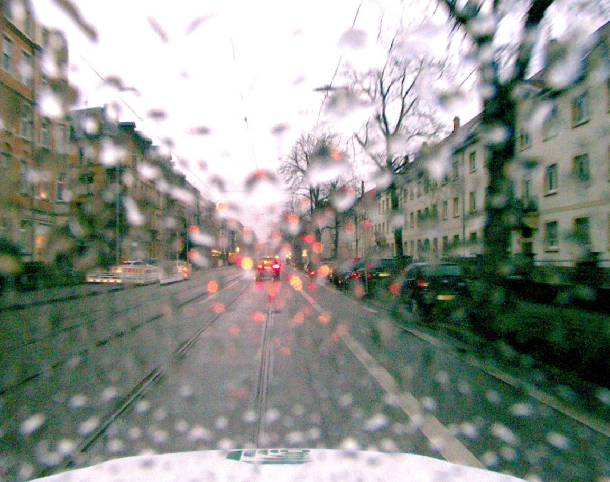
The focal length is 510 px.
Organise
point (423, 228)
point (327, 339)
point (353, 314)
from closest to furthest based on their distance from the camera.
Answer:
point (327, 339) < point (353, 314) < point (423, 228)

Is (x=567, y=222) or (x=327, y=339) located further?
(x=567, y=222)

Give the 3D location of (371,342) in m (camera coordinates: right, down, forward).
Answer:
(1.24, 1.93, 9.95)

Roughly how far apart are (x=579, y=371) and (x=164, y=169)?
75.5 m

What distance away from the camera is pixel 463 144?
58.1 ft

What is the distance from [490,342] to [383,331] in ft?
8.76

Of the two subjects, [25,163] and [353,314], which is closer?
[353,314]

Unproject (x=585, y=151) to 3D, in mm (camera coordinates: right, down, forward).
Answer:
(13232, -4155, 25773)

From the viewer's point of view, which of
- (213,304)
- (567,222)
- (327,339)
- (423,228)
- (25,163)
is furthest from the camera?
(423,228)

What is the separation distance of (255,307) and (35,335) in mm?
7486

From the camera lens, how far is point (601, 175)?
80.7 feet

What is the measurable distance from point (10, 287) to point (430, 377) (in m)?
19.8

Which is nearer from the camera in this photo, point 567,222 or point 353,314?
point 353,314

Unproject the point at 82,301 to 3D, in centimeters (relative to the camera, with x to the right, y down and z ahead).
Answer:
(-1312, 351, 2901)

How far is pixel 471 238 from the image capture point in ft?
129

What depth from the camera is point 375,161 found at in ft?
71.3

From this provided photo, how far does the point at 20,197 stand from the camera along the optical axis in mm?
33291

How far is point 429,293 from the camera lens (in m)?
14.8

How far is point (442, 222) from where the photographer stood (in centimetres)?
4682

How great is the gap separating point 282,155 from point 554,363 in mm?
46153

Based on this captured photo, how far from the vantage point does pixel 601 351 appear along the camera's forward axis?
261 inches

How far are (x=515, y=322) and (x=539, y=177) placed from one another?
2330cm

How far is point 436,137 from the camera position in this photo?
18433 millimetres
